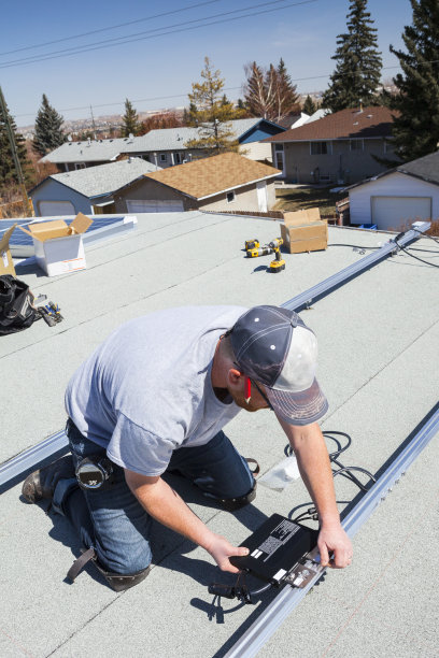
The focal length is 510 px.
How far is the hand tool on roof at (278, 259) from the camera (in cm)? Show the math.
Endpoints: (277, 238), (277, 273)
Actual size: about 37.8 cm
Size in the image = 273 - 238 = 35 px
Distance from the camera = focal length * actual size / size in the image = 510 * 37.8 / 35 = 550.8 cm
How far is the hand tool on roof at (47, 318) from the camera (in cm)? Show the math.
Endpoints: (39, 307), (55, 325)
Actual size: about 24.0 cm
Size in the image = sqrt((55 - 39)^2 + (325 - 307)^2) = 24 px
Distance from the camera = focal length * actual size / size in the image = 510 * 24.0 / 24 = 510.0 cm
